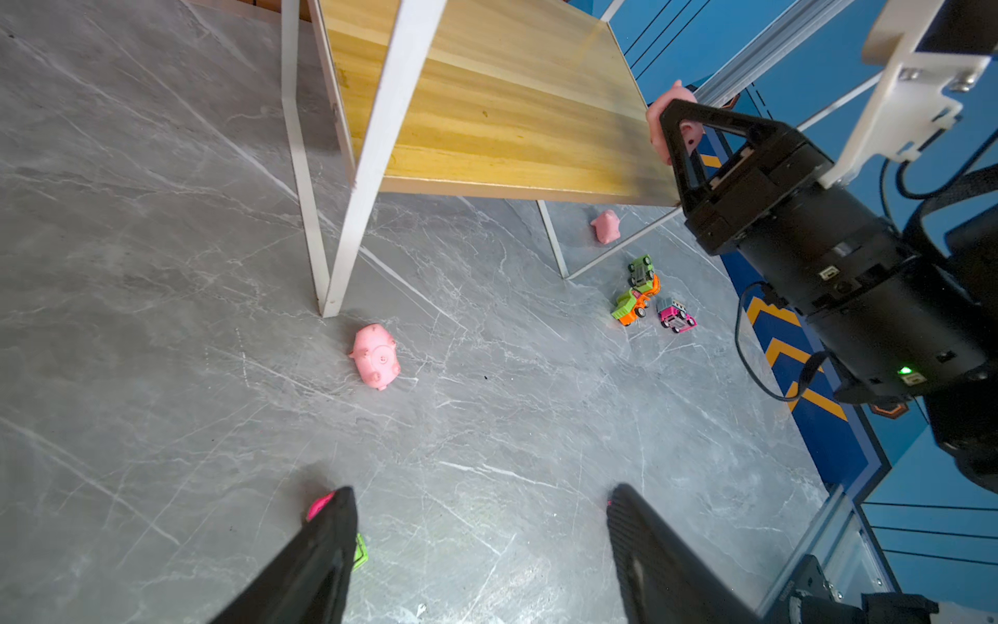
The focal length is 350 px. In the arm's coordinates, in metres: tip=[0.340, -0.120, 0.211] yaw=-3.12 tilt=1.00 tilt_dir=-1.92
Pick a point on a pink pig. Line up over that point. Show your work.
Pink pig: at (379, 369)
Where the gripper would land: (348, 492)
Offset right in the image ≈ 0.006 m
Offset up in the image ≈ 0.079 m
Image right, in the arm's axes = (cos(yaw), sin(yaw)) = (cos(-3.12), sin(-3.12)) = (-1.000, -0.022)
Image up, in the arm's axes = (-sin(yaw), cos(yaw)) = (0.022, -1.000)
Move = offset right · image right + offset up · image up = 0.006 · (-1.000, -0.022) + 0.079 · (0.022, -1.000) = (-0.004, -0.079) m
Target = tip + move = (0.340, -0.120) + (-0.004, -0.079) = (0.336, -0.199) m
Distance to move = √((-0.004)² + (-0.079)²) = 0.079 m
Lined up before the move (within 0.02 m)? 0.079 ≥ 0.02, so no
